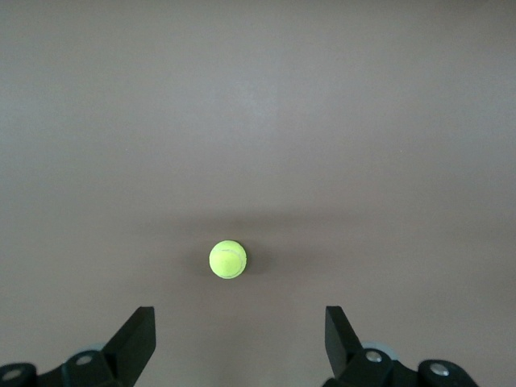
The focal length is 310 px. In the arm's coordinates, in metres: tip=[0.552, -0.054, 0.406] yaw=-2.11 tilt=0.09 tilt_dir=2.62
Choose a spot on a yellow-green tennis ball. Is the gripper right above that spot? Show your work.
Yellow-green tennis ball: pixel (228, 258)
Spot straight below the gripper: (254, 191)
Gap right in the picture: about -0.047 m
Gap up in the picture: about -0.109 m
Picture right, in the arm's axes = (cos(yaw), sin(yaw)) = (cos(-2.11), sin(-2.11)) = (-0.513, -0.858)
Picture up, in the arm's axes = (-sin(yaw), cos(yaw)) = (0.858, -0.513)
Move = gap right * picture right + gap up * picture up = -0.047 * (-0.513, -0.858) + (-0.109) * (0.858, -0.513) = (-0.069, 0.096) m
Goal = tip + move = (0.552, -0.054) + (-0.069, 0.096) = (0.483, 0.042) m
Length of the move = sqrt((-0.069)^2 + 0.096^2) = 0.118 m
Lined up (within 0.02 m)? 0.118 >= 0.02, so no
